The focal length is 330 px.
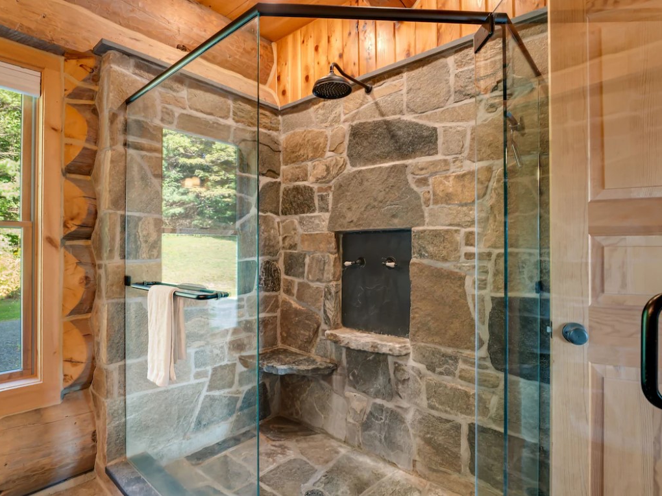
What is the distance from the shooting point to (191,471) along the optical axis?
1.35 meters

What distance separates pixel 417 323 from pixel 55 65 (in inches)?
88.9

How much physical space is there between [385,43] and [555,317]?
5.70 ft

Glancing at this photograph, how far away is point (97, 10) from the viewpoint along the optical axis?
169 centimetres

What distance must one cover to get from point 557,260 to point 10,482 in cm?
236

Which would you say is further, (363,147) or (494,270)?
(363,147)

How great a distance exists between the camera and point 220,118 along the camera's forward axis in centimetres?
123

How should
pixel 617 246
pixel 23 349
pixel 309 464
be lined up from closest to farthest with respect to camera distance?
1. pixel 617 246
2. pixel 23 349
3. pixel 309 464

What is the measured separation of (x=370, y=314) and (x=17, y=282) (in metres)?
1.84

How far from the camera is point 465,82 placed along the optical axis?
1681 millimetres

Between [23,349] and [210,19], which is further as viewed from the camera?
[210,19]

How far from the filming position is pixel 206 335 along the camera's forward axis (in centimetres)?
125

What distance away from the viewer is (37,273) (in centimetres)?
156

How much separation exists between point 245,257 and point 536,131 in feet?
3.20

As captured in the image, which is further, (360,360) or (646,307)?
(360,360)

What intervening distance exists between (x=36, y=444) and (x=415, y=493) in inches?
71.8

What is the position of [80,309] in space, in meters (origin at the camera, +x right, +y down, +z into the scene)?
(-1.30, 0.32, 1.67)

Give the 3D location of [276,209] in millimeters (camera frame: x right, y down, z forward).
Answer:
(-400, -276, 2399)

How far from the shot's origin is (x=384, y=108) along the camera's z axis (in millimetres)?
1984

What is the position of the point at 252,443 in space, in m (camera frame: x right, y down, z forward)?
(-0.26, 0.64, 1.09)

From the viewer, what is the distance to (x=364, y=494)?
165 centimetres

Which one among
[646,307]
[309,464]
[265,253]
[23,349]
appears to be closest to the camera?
[646,307]

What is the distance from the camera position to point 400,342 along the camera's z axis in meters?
1.91
